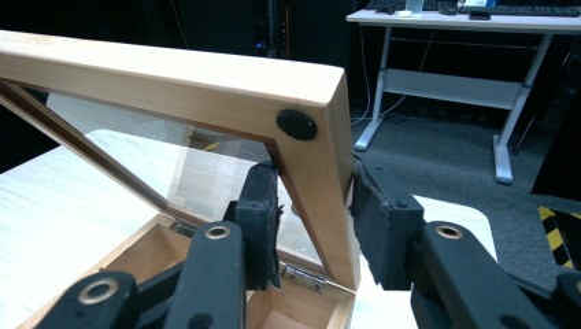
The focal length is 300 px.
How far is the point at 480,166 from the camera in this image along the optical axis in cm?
163.3

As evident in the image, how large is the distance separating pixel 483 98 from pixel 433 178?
0.596 m

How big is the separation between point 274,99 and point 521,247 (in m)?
1.475

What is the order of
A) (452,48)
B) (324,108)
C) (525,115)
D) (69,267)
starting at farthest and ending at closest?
(525,115)
(452,48)
(69,267)
(324,108)

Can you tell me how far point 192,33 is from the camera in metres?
1.581

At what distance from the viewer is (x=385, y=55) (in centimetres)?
176.1

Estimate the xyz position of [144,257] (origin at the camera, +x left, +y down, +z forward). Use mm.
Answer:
(153, 97, 311)

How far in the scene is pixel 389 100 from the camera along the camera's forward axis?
6.895 feet

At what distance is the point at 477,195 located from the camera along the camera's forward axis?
4.700 ft

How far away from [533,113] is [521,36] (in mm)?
531

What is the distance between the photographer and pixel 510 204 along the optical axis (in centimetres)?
137.1

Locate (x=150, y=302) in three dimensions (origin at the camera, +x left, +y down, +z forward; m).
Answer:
(0.030, 0.029, 0.062)

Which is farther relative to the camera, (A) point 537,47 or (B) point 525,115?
(B) point 525,115

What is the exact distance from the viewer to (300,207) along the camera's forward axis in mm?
125

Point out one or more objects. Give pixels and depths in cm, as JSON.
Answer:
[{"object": "round black bumper", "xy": [298, 125], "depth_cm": 7.2}]

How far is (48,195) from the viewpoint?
19.13 inches

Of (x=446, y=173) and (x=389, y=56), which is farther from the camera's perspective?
(x=389, y=56)

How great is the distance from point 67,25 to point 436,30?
5.874 feet
